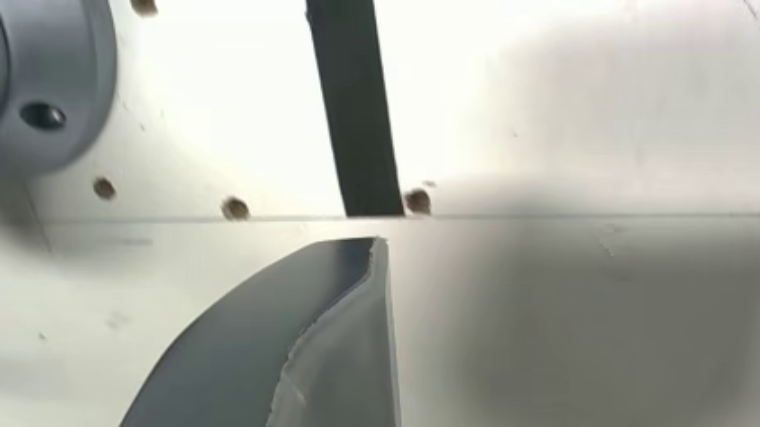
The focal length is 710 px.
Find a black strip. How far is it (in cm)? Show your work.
Pixel: (341, 20)
Edge pixels: (315, 50), (377, 41)
Apparent span = sqrt((377 - 315)^2 + (50 - 41)^2) = 63 px
True span: about 1.9 cm
Depth = focal length * true span / apparent span = 710 * 1.9 / 63 = 21.4 cm
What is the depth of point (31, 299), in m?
0.29
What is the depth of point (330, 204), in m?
0.23
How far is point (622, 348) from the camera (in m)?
0.23
